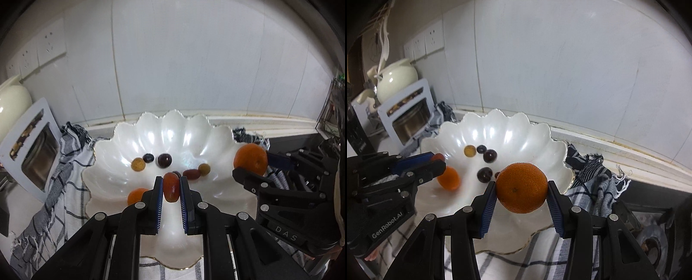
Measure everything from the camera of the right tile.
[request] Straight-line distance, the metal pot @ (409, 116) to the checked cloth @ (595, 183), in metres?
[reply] 0.495 m
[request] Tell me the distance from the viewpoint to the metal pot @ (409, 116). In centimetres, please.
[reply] 27.8 cm
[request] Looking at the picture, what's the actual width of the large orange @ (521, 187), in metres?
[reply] 0.044 m
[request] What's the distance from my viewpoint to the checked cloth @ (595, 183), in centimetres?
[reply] 21.2 cm
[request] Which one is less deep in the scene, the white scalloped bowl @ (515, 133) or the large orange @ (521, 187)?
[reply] the large orange
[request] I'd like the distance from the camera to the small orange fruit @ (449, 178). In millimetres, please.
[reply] 199 mm
